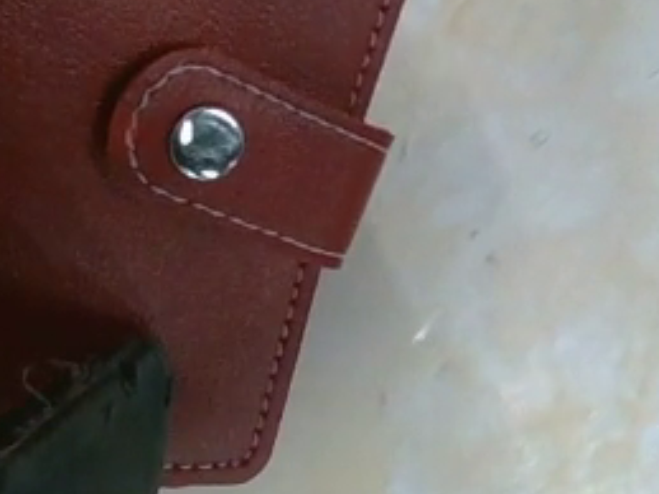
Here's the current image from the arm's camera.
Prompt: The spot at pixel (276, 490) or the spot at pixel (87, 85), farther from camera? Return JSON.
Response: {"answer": "spot at pixel (276, 490)"}

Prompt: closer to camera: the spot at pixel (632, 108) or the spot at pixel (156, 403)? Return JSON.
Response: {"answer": "spot at pixel (156, 403)"}

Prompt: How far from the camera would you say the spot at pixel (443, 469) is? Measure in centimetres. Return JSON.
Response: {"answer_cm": 20.0}

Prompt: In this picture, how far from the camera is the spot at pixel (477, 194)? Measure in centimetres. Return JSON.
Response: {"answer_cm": 18.6}

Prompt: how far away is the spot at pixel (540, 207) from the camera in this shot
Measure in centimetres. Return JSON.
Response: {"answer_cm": 19.2}

